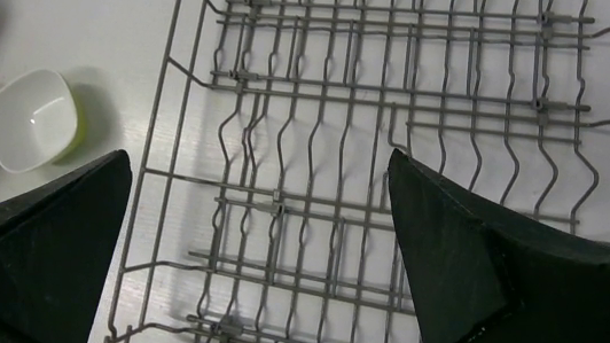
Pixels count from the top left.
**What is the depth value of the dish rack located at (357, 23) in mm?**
467 millimeters.

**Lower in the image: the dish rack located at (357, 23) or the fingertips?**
The fingertips are lower in the image.

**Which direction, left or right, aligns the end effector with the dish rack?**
For the dish rack, it's right.

